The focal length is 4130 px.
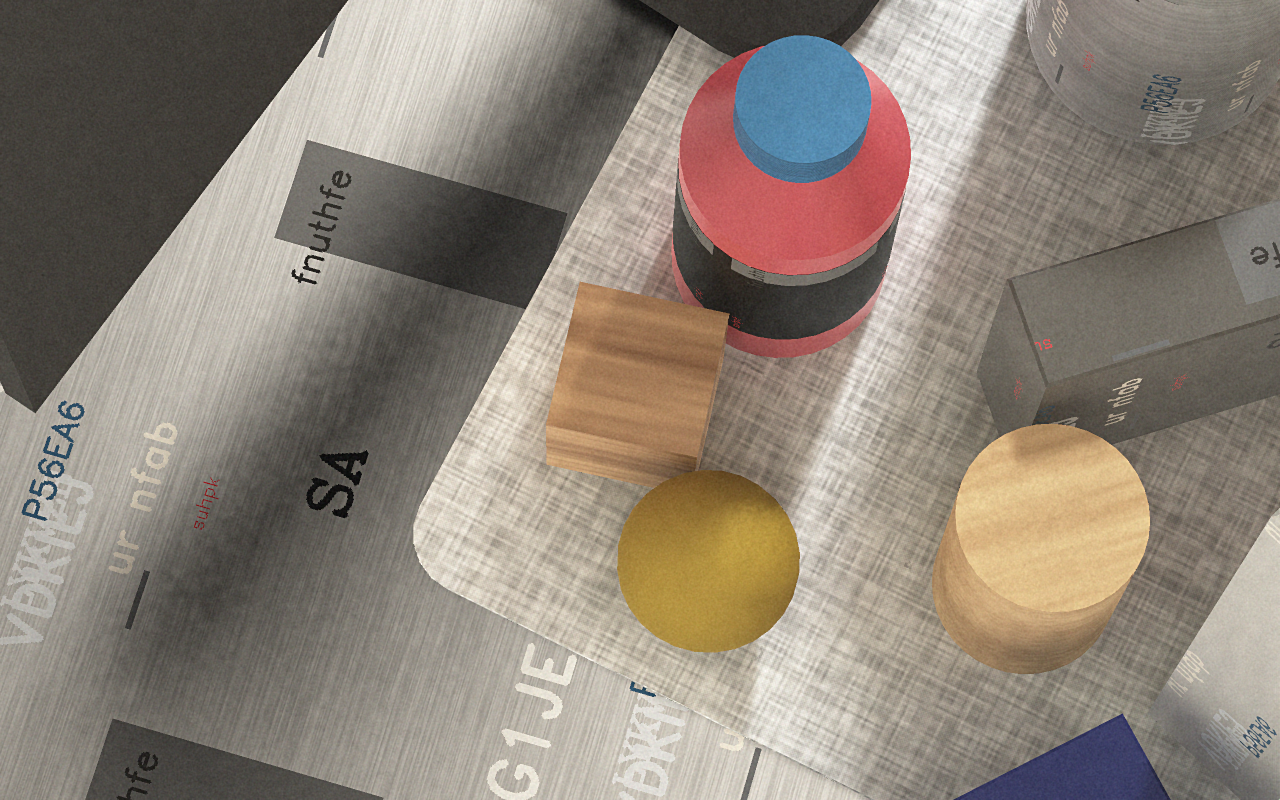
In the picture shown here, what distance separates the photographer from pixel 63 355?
88.3cm

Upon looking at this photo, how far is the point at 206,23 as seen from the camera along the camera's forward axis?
0.84 m

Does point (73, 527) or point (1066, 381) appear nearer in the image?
point (1066, 381)

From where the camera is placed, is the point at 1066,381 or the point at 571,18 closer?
the point at 1066,381

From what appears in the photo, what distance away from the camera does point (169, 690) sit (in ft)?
3.21

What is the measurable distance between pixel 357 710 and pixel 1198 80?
248 mm

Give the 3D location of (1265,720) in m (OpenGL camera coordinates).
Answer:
(0.138, -0.071, -0.910)

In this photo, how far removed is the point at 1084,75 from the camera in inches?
39.08

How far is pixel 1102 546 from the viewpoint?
92.6 cm

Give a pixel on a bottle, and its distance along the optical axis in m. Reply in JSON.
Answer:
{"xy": [789, 195], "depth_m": 0.920}

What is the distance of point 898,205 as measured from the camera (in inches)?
37.03

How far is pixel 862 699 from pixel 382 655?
0.375ft

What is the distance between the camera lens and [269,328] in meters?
1.00

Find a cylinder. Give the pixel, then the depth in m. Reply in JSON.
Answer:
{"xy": [1039, 548], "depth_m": 0.926}

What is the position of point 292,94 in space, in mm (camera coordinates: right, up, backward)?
(-86, 76, -1022)

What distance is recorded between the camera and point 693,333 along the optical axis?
968 millimetres

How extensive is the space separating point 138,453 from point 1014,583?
8.60 inches

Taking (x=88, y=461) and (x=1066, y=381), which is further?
(x=88, y=461)

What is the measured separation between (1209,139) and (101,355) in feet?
0.91
